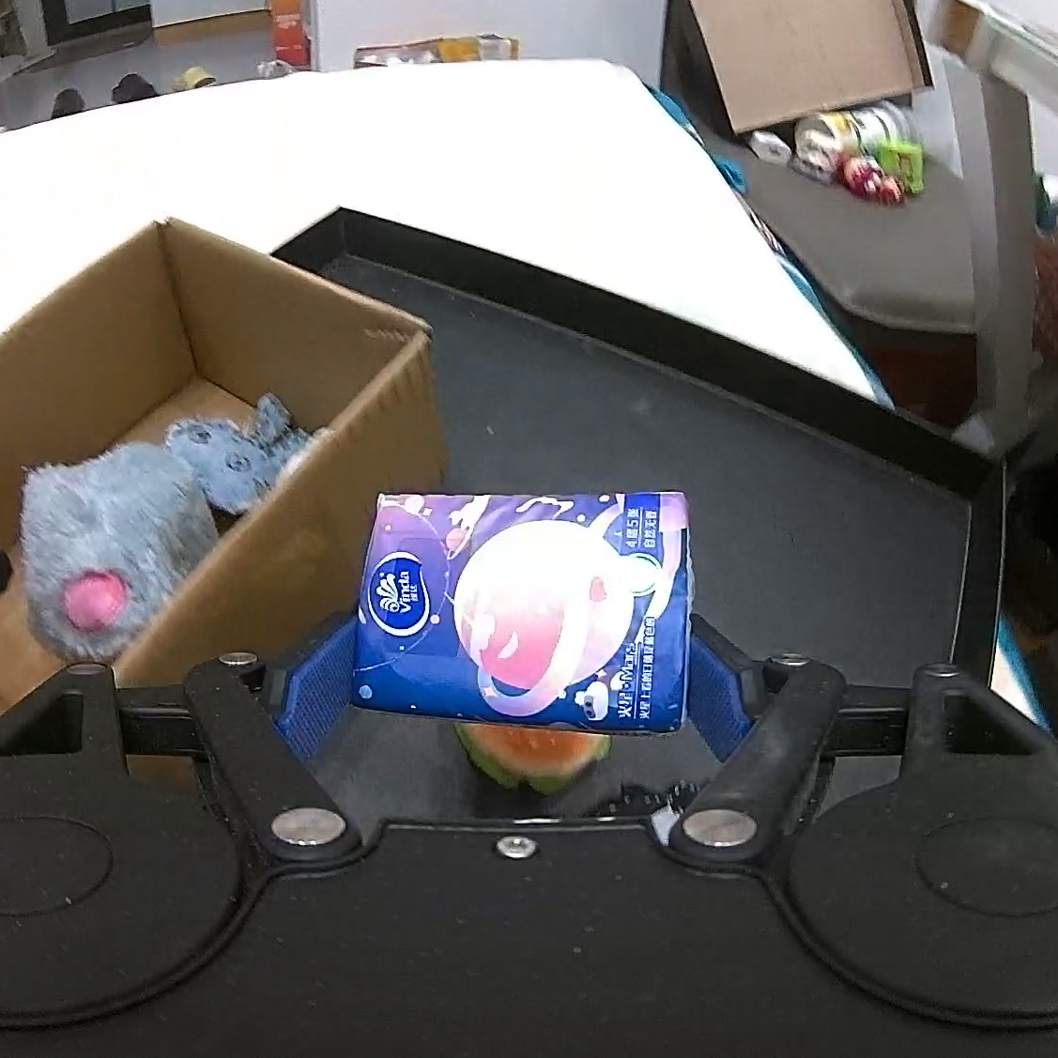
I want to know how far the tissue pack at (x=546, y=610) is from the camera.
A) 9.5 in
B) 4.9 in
B)
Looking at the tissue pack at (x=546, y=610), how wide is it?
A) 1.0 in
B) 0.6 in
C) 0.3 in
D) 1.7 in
D)
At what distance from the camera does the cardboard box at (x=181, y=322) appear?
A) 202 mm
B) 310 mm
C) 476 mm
B)
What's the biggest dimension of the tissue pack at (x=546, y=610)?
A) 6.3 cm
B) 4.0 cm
A)
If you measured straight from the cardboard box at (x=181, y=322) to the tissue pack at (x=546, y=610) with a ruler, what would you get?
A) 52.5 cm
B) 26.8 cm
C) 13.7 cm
B)
